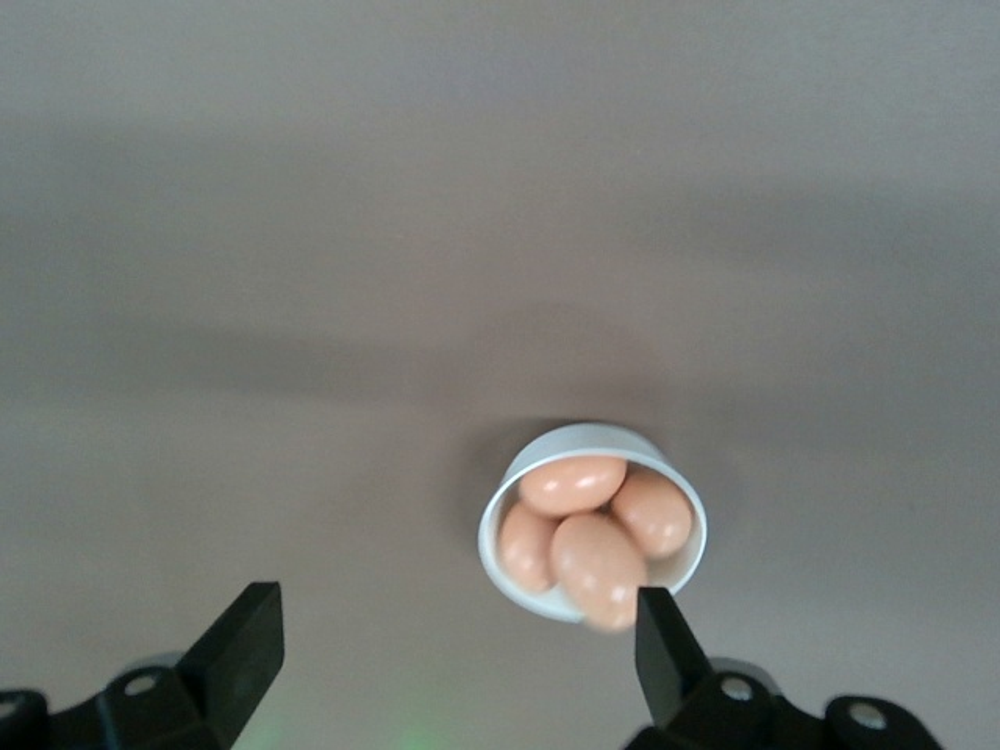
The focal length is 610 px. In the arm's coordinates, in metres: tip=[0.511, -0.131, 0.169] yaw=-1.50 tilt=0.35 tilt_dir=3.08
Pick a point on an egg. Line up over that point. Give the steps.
Egg: at (599, 563)
Spot straight below the gripper: (495, 345)
Gap right in the picture: about 0.054 m
Gap up in the picture: about -0.088 m
Picture right, in the arm's axes = (cos(yaw), sin(yaw)) = (cos(-1.50), sin(-1.50)) = (0.071, -0.997)
Picture up, in the arm's axes = (-sin(yaw), cos(yaw)) = (0.997, 0.071)
Move = gap right * picture right + gap up * picture up = 0.054 * (0.071, -0.997) + (-0.088) * (0.997, 0.071) = (-0.084, -0.060) m
Goal = tip + move = (0.511, -0.131) + (-0.084, -0.060) = (0.427, -0.191) m
Length of the move = sqrt((-0.084)^2 + (-0.060)^2) = 0.103 m
Lined up before the move (within 0.02 m)? 0.103 >= 0.02, so no
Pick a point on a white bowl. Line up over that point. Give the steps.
White bowl: at (591, 438)
Spot straight below the gripper: (495, 345)
Gap right in the picture: about 0.050 m
Gap up in the picture: about -0.041 m
Picture right, in the arm's axes = (cos(yaw), sin(yaw)) = (cos(-1.50), sin(-1.50)) = (0.071, -0.997)
Picture up, in the arm's axes = (-sin(yaw), cos(yaw)) = (0.997, 0.071)
Move = gap right * picture right + gap up * picture up = 0.050 * (0.071, -0.997) + (-0.041) * (0.997, 0.071) = (-0.037, -0.053) m
Goal = tip + move = (0.511, -0.131) + (-0.037, -0.053) = (0.474, -0.184) m
Length of the move = sqrt((-0.037)^2 + (-0.053)^2) = 0.065 m
Lined up before the move (within 0.02 m)? 0.065 >= 0.02, so no
